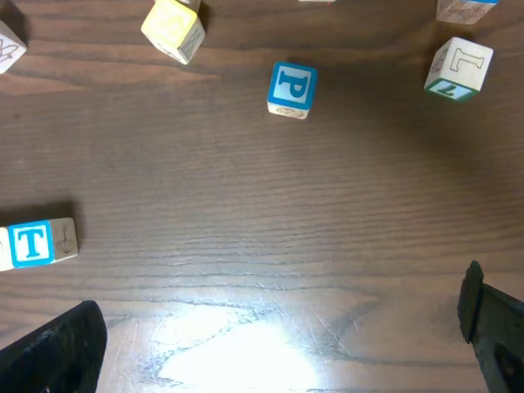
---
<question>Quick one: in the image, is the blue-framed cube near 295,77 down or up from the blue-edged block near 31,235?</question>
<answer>Up.</answer>
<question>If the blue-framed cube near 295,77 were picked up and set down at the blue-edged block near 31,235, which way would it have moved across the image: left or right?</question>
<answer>Left.</answer>
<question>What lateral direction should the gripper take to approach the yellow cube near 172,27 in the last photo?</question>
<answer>Left.</answer>
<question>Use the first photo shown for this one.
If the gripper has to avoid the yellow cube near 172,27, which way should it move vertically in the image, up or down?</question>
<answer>Down.</answer>
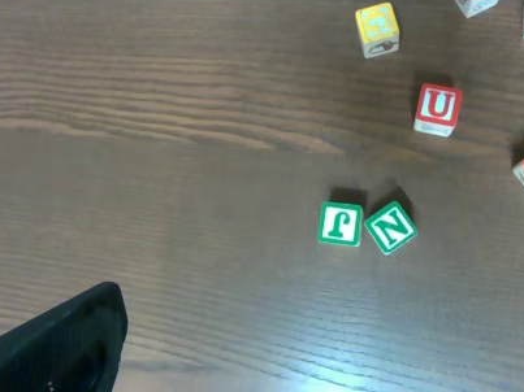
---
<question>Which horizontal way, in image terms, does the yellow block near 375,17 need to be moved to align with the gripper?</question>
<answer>Left.</answer>
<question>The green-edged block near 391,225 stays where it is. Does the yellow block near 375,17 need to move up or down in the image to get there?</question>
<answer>Down.</answer>
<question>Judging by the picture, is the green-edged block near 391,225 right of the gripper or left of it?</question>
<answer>Right.</answer>
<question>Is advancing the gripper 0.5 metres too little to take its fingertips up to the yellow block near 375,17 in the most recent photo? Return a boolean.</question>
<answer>False</answer>
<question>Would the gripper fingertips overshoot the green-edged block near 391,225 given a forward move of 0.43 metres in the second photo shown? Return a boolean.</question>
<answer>True</answer>
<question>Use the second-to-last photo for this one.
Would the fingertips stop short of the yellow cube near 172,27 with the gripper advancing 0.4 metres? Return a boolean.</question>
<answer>False</answer>
